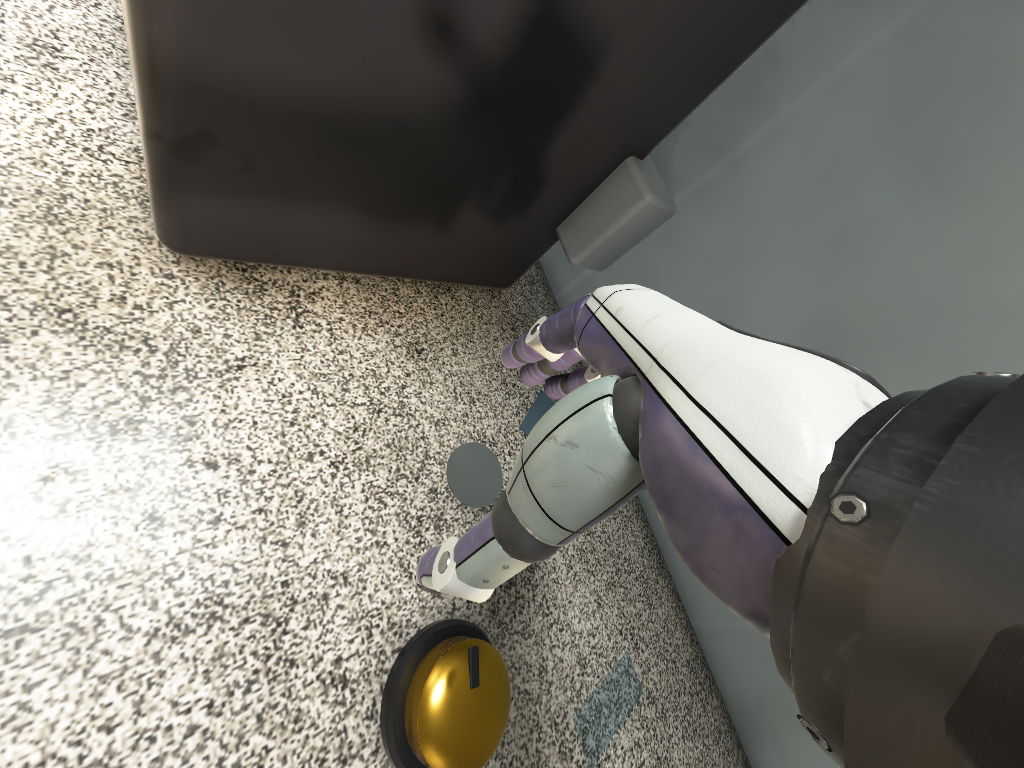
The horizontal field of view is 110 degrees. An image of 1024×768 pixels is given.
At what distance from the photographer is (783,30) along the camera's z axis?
424 millimetres

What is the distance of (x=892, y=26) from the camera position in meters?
0.364

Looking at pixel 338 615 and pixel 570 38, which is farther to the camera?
pixel 338 615

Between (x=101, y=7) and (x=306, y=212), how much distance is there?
1.183 feet

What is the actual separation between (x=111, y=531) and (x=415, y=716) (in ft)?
0.847

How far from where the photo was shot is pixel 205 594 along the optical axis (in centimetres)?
26.6

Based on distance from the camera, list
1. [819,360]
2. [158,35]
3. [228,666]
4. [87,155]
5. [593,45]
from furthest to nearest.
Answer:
[87,155] → [593,45] → [228,666] → [158,35] → [819,360]

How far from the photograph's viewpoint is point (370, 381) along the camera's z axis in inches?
16.18

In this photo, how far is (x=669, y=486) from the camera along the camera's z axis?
65 mm

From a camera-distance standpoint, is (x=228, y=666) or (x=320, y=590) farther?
(x=320, y=590)

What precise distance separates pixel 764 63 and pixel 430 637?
2.422 ft

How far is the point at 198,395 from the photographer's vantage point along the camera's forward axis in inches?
12.21

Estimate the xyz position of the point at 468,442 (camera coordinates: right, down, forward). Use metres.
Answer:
(-0.055, 0.074, 0.459)

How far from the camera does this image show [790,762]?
49.6cm

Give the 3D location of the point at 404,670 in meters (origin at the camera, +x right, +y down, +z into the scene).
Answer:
(-0.092, 0.244, 0.308)

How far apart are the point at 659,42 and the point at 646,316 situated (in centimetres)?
34.6

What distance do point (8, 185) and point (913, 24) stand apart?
0.822m

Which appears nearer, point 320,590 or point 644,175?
point 320,590

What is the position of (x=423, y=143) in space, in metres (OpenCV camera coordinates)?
(-0.076, -0.207, 0.310)

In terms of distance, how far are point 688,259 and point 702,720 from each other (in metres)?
0.663

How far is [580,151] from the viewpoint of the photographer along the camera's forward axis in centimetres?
37.9

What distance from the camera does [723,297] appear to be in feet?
1.632

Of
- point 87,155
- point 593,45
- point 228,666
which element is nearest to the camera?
point 228,666
